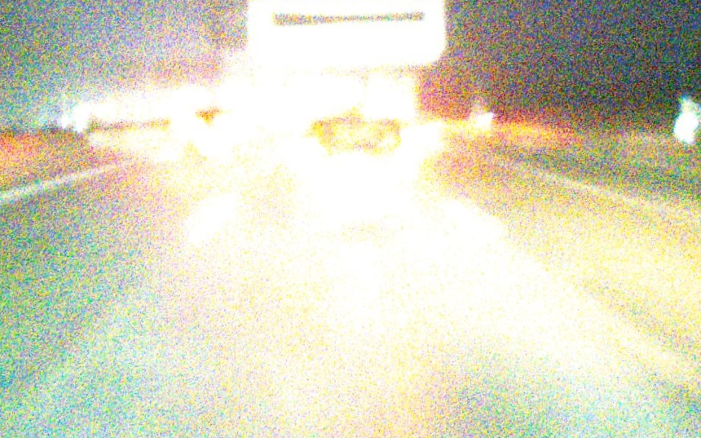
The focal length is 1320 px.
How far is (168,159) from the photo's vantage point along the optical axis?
107ft

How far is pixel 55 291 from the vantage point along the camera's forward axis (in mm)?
11301

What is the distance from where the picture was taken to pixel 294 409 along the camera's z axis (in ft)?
22.7

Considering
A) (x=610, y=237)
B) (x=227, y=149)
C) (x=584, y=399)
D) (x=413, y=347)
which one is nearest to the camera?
(x=584, y=399)

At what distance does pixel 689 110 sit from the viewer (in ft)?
115

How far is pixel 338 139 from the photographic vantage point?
593 inches

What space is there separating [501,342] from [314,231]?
6201mm

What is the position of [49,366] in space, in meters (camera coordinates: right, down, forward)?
(-1.83, 0.85, 8.08)

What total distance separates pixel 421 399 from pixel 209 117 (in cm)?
2588

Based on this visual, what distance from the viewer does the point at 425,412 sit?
692cm

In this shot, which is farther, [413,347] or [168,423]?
[413,347]

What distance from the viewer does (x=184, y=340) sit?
348 inches

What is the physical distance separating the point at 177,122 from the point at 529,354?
2503cm

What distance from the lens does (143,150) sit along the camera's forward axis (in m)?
32.6

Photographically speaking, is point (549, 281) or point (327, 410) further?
point (549, 281)

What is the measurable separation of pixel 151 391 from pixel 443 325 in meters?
3.01

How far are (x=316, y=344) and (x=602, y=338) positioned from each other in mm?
1976

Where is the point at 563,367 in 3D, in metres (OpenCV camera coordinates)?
(1.32, 0.87, 8.28)

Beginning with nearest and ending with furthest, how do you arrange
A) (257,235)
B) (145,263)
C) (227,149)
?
(145,263) → (257,235) → (227,149)

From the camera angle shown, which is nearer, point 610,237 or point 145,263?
point 145,263

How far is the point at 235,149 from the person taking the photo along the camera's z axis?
32711 millimetres

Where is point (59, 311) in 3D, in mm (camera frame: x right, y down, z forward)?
(-2236, 678, 10137)

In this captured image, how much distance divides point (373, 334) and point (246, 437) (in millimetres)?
2952
